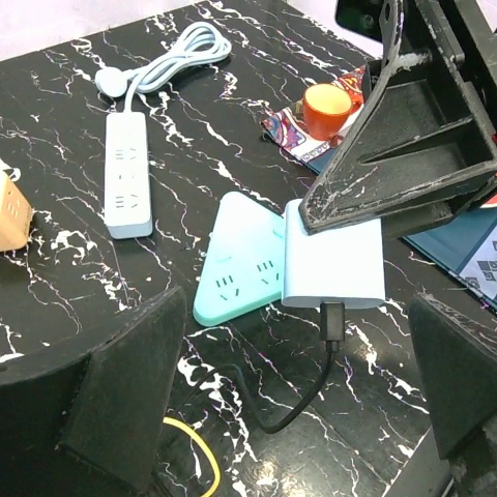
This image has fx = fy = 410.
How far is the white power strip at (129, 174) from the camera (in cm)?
42.9
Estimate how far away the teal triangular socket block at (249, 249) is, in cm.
41.0
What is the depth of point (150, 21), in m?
0.663
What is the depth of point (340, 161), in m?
0.167
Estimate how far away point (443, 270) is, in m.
0.467
